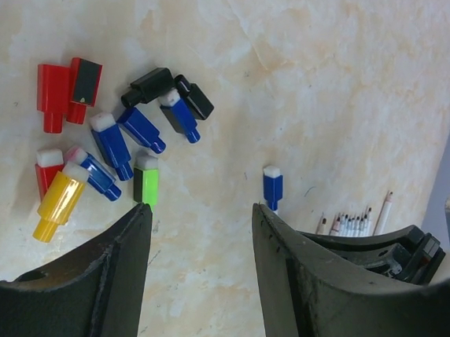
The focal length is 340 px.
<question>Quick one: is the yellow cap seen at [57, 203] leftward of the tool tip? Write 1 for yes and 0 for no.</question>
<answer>1</answer>
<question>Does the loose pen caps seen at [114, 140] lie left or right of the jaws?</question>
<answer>left</answer>
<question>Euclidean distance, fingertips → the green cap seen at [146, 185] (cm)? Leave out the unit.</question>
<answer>7.1</answer>
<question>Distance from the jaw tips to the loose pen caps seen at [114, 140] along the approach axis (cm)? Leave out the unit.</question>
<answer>5.5</answer>
